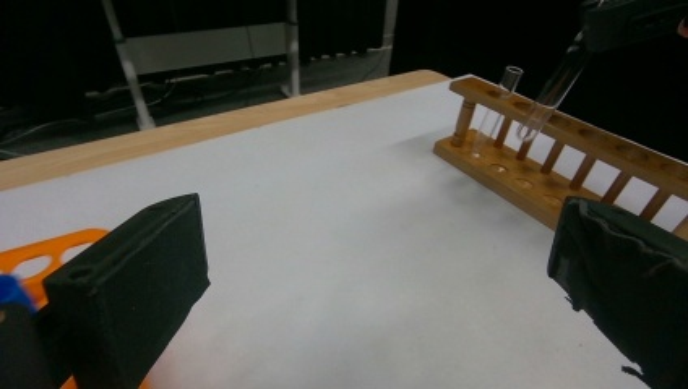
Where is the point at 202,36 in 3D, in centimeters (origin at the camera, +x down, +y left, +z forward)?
(-71.1, 63.5, 156.6)

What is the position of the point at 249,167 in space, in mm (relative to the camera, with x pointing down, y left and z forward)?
(-29, 99, 366)

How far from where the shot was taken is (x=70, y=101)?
54.64 inches

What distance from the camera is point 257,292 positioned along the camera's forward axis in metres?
0.25

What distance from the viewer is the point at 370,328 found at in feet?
0.77

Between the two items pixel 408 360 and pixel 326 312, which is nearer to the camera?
pixel 408 360

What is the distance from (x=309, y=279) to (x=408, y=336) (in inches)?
3.15

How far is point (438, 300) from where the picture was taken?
0.25 m

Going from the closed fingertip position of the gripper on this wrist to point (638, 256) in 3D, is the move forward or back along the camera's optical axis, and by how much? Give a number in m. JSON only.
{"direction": "back", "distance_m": 0.050}

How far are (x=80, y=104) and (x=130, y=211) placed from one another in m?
1.43

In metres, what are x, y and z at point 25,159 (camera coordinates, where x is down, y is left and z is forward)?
(-0.039, 0.351, 0.385)

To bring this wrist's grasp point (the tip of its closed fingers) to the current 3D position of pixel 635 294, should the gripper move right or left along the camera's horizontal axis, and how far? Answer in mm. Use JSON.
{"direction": "right", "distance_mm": 44}

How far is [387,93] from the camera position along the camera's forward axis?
0.58 metres

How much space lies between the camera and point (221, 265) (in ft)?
0.88

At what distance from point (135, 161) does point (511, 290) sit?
37.2cm

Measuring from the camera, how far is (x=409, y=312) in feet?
0.80

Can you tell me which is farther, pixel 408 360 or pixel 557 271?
pixel 408 360

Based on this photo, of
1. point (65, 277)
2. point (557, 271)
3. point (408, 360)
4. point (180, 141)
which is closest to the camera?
point (65, 277)

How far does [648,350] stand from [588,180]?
0.38 meters

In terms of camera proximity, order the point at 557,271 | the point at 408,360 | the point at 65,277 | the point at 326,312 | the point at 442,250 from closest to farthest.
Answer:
the point at 65,277, the point at 557,271, the point at 408,360, the point at 326,312, the point at 442,250

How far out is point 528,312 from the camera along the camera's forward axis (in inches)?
9.80

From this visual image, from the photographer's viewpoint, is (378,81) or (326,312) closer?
(326,312)

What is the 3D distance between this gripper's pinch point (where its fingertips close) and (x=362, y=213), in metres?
0.21

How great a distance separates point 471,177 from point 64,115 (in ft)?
5.59

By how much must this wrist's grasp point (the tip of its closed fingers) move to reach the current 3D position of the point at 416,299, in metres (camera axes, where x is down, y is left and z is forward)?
(0.067, -0.042, 0.139)

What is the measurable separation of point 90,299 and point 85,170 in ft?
1.20

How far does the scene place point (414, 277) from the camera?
268 millimetres
